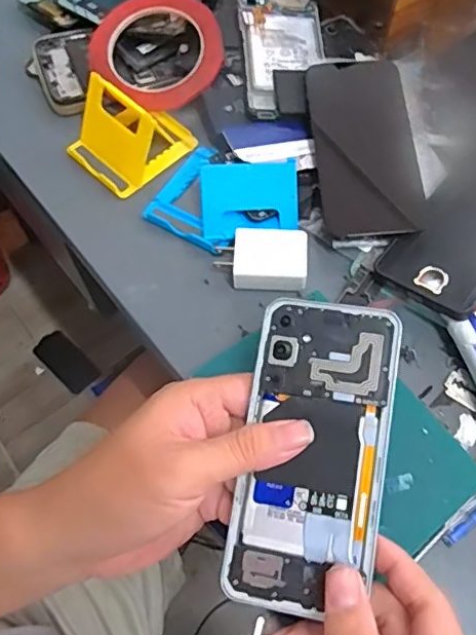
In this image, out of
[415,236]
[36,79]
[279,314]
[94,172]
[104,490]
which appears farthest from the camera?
[36,79]

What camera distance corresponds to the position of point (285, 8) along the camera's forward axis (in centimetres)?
49.6

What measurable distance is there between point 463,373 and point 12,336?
1.03 meters

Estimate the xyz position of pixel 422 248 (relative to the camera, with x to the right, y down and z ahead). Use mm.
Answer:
(136, -51, 408)

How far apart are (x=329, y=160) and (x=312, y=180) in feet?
0.07

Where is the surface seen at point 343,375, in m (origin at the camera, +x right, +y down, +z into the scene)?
(0.058, 0.031, 0.309)

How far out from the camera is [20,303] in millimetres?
1252

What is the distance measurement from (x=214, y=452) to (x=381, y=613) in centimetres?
11.8

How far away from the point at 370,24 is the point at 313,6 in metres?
0.07

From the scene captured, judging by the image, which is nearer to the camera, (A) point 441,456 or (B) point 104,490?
(B) point 104,490

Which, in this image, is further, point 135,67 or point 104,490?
point 135,67

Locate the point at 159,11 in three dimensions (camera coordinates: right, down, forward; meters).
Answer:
(-0.066, -0.263, 0.493)

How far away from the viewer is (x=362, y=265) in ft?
1.36

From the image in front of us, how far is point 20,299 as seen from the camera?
4.117 feet

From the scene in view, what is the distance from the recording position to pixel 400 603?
287 mm

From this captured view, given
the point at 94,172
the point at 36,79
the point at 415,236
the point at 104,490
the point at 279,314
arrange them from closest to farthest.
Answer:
1. the point at 104,490
2. the point at 279,314
3. the point at 415,236
4. the point at 94,172
5. the point at 36,79

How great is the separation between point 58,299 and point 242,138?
2.882ft

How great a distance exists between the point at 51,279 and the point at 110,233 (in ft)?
2.87

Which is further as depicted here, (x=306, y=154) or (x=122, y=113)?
(x=122, y=113)

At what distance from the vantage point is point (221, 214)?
1.407ft

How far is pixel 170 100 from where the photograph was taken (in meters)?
0.47

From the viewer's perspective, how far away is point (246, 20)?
0.48 m

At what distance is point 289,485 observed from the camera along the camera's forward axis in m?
0.30
